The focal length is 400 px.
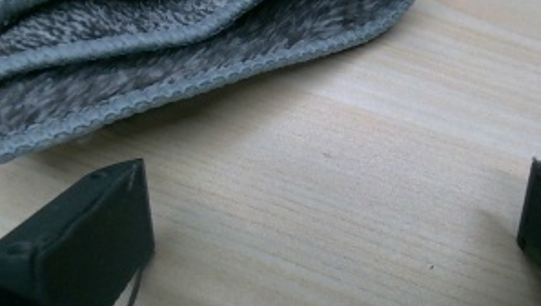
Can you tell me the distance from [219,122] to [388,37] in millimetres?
65

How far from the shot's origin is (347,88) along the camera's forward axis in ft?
0.41

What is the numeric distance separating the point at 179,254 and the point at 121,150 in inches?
1.53

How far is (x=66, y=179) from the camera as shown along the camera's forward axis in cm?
11.9

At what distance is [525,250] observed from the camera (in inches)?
3.87

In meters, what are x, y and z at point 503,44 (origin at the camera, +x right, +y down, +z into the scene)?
(0.079, -0.037, 0.127)

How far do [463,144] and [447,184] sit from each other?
0.01 m

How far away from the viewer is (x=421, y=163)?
0.11 m

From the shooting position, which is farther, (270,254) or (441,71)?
(441,71)

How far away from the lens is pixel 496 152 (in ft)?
0.36

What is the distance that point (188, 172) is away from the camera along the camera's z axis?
0.374ft

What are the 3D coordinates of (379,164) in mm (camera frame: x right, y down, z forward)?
(32, 3, 113)

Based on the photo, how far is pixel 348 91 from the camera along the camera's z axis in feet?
0.41

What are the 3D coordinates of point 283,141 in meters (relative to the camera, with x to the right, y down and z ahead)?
(0.004, -0.004, 0.119)

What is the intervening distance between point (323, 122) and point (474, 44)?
0.06 m

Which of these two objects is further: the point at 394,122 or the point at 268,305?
the point at 394,122

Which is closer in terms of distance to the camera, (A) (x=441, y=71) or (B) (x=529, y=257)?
(B) (x=529, y=257)

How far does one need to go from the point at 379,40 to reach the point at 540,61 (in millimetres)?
53

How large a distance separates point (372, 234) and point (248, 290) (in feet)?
0.12

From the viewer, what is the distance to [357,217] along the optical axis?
106mm

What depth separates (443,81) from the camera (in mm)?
123
